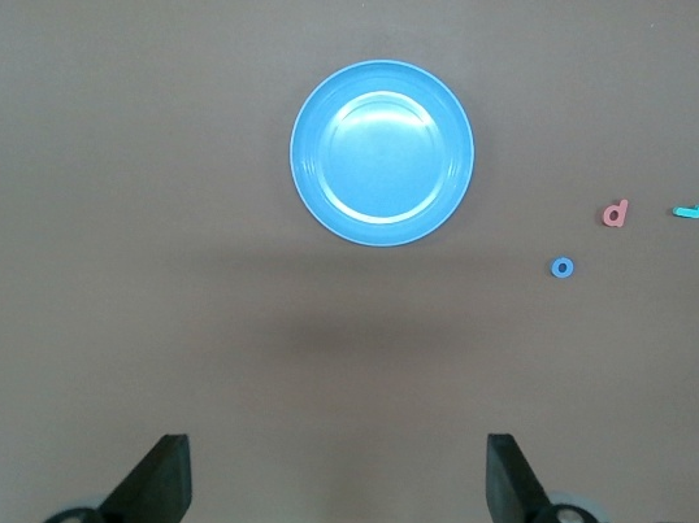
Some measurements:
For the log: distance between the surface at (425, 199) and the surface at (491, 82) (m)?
0.146 m
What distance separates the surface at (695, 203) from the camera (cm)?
56.0 cm
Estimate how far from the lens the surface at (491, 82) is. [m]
0.539 m
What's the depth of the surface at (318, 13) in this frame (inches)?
20.9 in
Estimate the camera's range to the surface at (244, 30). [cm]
53.8 cm
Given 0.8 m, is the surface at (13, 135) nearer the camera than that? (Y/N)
Y
